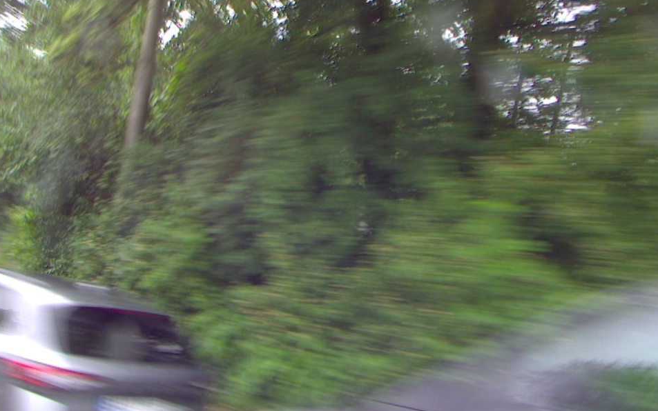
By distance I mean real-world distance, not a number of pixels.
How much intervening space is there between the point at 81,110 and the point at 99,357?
8.38 m

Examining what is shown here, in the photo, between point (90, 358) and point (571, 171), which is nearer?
point (90, 358)

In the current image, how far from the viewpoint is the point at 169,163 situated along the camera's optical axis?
10.4 m

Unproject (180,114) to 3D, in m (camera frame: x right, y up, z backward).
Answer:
(-2.38, 1.40, -10.91)

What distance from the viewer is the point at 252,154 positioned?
29.5 ft

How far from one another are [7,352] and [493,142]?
591 centimetres

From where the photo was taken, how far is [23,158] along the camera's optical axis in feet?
41.0

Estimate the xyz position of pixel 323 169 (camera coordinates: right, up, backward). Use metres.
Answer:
(-0.09, 0.45, -9.06)

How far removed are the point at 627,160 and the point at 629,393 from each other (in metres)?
4.50

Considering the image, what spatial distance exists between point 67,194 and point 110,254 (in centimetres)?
279

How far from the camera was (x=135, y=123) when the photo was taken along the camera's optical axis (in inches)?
478

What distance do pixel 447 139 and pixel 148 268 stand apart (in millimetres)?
4460

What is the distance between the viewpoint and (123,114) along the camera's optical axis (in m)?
13.7

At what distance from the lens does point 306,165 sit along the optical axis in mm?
8337

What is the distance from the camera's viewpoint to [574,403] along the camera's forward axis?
226 centimetres

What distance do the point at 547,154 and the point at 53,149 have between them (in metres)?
7.62

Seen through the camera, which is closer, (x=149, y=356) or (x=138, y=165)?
(x=149, y=356)

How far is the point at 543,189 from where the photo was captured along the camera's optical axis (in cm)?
657

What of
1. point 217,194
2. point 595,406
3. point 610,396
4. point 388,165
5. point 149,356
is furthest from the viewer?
point 217,194

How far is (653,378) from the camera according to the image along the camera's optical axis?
2257 mm

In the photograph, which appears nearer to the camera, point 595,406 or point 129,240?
point 595,406

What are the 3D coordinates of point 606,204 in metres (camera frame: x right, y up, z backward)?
(2.59, -0.01, -6.69)

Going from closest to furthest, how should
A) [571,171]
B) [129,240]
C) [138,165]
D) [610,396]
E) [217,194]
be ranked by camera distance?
[610,396] < [571,171] < [217,194] < [129,240] < [138,165]
